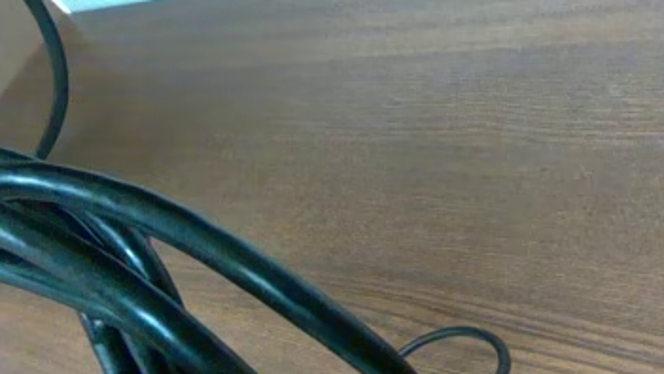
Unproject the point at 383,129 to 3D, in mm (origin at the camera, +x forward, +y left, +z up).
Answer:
(543, -46, 50)

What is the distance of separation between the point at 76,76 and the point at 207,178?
1.302 ft

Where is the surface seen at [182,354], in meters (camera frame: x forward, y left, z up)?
(0.087, 0.021, -0.024)

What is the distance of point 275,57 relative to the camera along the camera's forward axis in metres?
0.693

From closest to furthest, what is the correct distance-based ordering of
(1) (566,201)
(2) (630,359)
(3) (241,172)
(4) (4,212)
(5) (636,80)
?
(4) (4,212), (2) (630,359), (1) (566,201), (5) (636,80), (3) (241,172)

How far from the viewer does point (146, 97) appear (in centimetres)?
77.6

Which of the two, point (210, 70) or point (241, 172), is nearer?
point (241, 172)

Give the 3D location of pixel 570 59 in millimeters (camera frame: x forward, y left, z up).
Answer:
(489, -192, 103)

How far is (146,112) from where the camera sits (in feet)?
2.473

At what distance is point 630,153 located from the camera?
411 mm

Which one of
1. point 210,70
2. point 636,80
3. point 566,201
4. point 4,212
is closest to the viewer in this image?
point 4,212

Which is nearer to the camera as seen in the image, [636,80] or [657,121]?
[657,121]

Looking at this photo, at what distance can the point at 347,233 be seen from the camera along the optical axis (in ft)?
1.616

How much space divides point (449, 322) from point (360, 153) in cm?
19.0

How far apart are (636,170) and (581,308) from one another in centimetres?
10.8

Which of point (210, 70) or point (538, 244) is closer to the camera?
point (538, 244)

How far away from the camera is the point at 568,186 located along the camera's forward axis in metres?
0.420

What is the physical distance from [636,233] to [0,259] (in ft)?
1.220

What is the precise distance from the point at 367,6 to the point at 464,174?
27.5 cm

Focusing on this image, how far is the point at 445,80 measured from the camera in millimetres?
544

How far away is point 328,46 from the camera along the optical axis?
65.8 cm

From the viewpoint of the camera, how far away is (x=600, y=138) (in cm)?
43.1

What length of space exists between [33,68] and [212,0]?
1.126 ft
